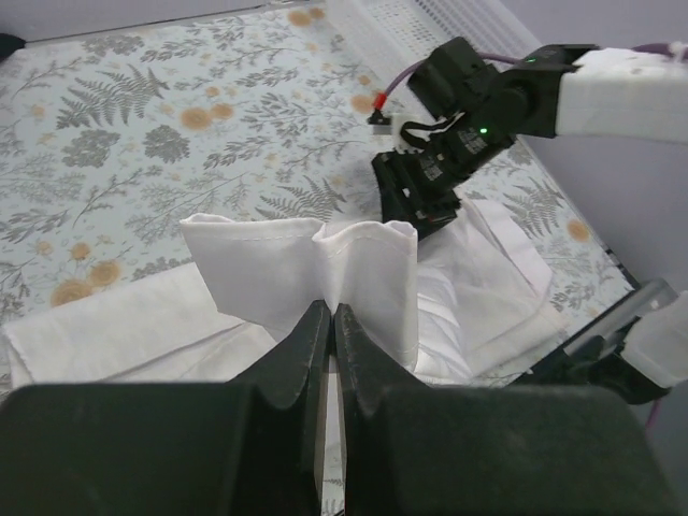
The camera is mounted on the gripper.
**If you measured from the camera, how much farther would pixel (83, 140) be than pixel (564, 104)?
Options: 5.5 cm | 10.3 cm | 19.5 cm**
19.5 cm

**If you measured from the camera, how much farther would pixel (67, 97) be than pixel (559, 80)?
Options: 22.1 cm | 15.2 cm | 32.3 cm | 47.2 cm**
22.1 cm

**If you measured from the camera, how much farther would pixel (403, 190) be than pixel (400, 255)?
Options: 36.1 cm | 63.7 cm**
36.1 cm

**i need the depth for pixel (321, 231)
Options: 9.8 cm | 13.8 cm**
13.8 cm

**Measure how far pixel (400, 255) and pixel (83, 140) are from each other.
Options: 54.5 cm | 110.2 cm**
54.5 cm

